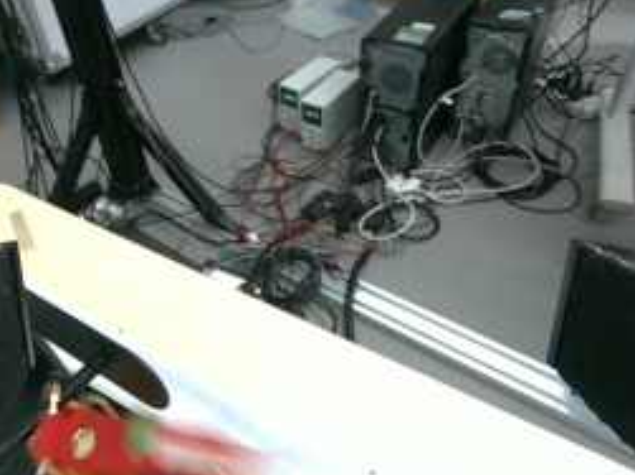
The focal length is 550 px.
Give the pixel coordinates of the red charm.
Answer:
(110,456)

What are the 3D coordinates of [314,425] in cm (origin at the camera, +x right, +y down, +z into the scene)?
(-0.3, 12.0, 35.3)

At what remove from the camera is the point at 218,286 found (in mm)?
440

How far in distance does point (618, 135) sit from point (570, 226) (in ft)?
0.994

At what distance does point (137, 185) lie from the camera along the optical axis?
4.619ft

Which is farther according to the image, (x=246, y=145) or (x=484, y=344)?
(x=246, y=145)

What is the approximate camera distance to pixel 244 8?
230.9 centimetres

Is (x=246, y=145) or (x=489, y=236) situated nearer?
(x=489, y=236)

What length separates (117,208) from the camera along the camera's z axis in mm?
1390

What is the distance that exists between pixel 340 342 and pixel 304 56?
5.830 ft

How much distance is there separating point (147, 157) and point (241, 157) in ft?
0.904

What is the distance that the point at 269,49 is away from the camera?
207.4 centimetres

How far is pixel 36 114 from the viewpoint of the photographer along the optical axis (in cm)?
103.4

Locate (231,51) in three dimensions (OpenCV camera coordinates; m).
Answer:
(-0.332, -0.711, 2.078)

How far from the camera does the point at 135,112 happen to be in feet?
4.147

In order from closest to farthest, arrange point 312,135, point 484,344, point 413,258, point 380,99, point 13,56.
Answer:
1. point 13,56
2. point 484,344
3. point 413,258
4. point 380,99
5. point 312,135

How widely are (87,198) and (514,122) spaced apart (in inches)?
46.16

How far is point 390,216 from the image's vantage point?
138.7 cm
